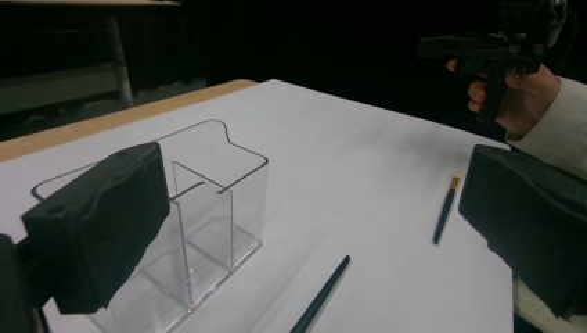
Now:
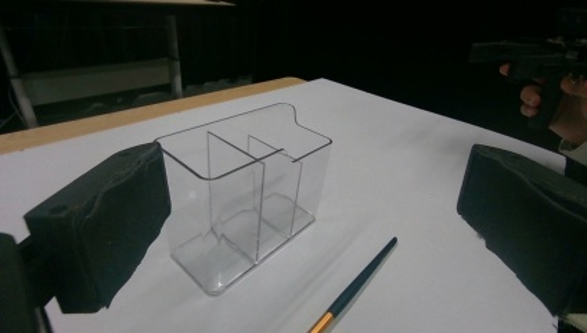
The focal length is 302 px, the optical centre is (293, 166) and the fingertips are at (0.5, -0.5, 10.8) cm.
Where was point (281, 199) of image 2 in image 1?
[220, 225]
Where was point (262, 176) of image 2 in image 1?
[178, 216]
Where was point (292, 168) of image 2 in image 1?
[220, 199]
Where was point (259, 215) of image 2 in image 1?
[184, 255]
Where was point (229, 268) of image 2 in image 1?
[162, 316]
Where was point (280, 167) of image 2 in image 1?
[203, 201]
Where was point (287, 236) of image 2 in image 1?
[229, 269]
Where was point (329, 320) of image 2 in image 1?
out of view
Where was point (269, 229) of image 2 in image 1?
[208, 263]
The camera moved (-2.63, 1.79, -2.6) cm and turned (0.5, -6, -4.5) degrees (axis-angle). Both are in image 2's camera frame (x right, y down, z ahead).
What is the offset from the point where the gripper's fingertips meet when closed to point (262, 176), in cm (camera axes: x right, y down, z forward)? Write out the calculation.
Match in image 1: (178, 216)
Lens distortion: small
Without the rotation = (178, 216) rotated by (-0.5, 6, 4.5) degrees = (209, 209)
Shift in x = 209 − 262 = -53 px
Pixels from centre = 209 − 293 = -84 px
Depth = (focal length × move right − pixels from centre × move ahead) / shift = (302 × (-2.63) − (-84) × (-2.6)) / (-53) = (-794.26 − 218.4) / (-53) = -1012.66 / (-53) = 19.1 cm
Right of the camera = (x − centre x) × depth / focal length = (262 − 293) × 19.1 / 302 = -2.0 cm
Down from the camera = (y − centre y) × depth / focal length = (176 − 166) × 19.1 / 302 = 0.6 cm
From the fingertips = (right, down, depth) − fingertips = (-2.0, 0.6, 19.1) − (0.5, -0.5, 10.8) = (-2.5, 1.1, 8.3) cm
Between the fingers? no
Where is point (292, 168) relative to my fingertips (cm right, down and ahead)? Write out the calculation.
Match in image 1: (220, 199)
Lens distortion: small
Without the rotation = (220, 199) rotated by (-0.5, 6, 4.5) degrees = (250, 196)
Shift in x = 250 − 292 = -42 px
Pixels from centre = 250 − 293 = -43 px
Depth = (focal length × move right − pixels from centre × move ahead) / shift = (302 × (-2.63) − (-43) × (-2.6)) / (-42) = (-794.26 − 111.8) / (-42) = -906.06 / (-42) = 21.6 cm
Right of the camera = (x − centre x) × depth / focal length = (292 − 293) × 21.6 / 302 = -0.1 cm
Down from the camera = (y − centre y) × depth / focal length = (168 − 166) × 21.6 / 302 = 0.1 cm
From the fingertips = (right, down, depth) − fingertips = (-0.1, 0.1, 21.6) − (0.5, -0.5, 10.8) = (-0.6, 0.6, 10.8) cm
Between the fingers? no
